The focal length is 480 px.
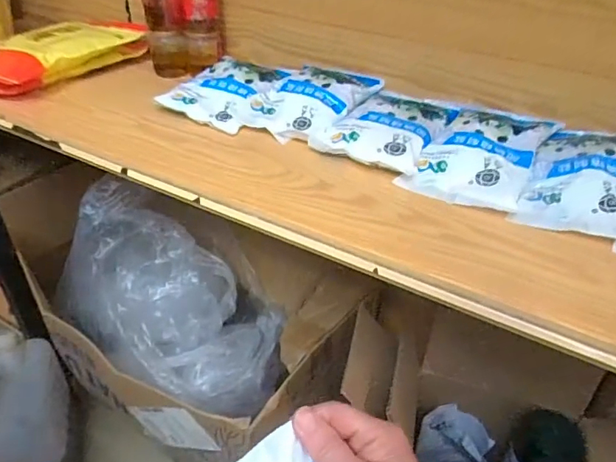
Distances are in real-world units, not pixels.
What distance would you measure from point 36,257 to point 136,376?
43.3cm

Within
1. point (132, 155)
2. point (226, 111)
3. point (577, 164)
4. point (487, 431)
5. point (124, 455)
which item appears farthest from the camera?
point (124, 455)

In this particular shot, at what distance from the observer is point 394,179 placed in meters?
0.484

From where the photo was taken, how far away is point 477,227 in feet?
1.409

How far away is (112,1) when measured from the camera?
2.732 ft

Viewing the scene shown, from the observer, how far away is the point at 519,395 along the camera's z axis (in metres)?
0.623

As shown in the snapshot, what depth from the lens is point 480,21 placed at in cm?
56.1

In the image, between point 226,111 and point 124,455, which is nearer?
point 226,111

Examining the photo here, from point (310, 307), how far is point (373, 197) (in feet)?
0.871

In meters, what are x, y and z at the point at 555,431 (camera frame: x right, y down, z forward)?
(0.288, 0.233, 0.561)

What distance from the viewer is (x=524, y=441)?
23.24 inches

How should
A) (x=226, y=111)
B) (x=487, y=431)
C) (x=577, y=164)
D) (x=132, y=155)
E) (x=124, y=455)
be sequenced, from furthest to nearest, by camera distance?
(x=124, y=455)
(x=487, y=431)
(x=226, y=111)
(x=132, y=155)
(x=577, y=164)

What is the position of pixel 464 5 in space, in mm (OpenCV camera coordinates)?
(182, -262, 561)

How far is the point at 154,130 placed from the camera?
0.544 metres

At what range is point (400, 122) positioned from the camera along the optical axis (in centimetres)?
52.5

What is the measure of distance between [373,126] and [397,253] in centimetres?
17.6

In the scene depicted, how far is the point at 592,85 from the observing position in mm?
511

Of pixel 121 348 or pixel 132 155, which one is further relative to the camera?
pixel 121 348

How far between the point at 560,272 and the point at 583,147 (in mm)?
160

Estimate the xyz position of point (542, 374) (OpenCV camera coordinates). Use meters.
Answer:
(0.291, 0.178, 0.600)

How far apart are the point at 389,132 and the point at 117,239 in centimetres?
38.0

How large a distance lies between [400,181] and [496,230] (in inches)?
4.13

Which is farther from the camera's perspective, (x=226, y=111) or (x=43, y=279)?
(x=43, y=279)
